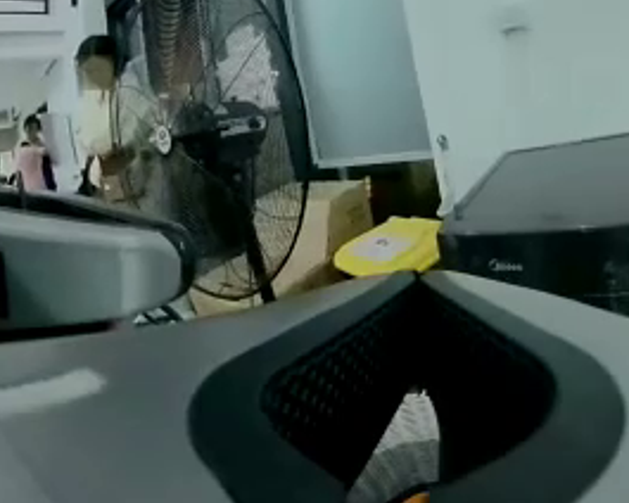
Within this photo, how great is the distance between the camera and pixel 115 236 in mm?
107

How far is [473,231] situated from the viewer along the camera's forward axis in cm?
47.6

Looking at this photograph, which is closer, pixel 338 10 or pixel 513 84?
pixel 513 84

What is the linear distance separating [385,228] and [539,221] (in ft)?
3.164

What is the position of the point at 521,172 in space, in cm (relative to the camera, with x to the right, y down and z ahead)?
(40.8, -13.6, 63.4)

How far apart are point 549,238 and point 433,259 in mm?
746

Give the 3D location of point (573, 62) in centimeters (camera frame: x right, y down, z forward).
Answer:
(76.2, -51.4, 77.5)

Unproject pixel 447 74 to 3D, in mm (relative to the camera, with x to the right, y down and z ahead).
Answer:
(438, -582, 1056)

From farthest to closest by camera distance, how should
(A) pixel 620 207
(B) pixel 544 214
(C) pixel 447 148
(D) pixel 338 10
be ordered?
(D) pixel 338 10 > (C) pixel 447 148 > (B) pixel 544 214 > (A) pixel 620 207

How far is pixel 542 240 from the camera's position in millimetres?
405

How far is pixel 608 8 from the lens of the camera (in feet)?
2.049

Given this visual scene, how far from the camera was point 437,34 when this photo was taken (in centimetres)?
100.3

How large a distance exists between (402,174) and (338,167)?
370 mm

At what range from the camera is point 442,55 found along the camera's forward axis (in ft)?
3.385

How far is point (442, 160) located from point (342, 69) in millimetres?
1220

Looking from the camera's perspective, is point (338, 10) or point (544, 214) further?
point (338, 10)

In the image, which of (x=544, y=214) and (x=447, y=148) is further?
(x=447, y=148)

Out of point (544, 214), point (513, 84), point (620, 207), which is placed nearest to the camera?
point (620, 207)

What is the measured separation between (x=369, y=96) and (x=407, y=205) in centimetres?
63.1

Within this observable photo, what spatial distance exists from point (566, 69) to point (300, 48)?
1.478m

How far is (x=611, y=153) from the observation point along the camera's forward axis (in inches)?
21.32

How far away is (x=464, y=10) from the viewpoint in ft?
2.987

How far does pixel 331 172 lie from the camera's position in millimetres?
2089
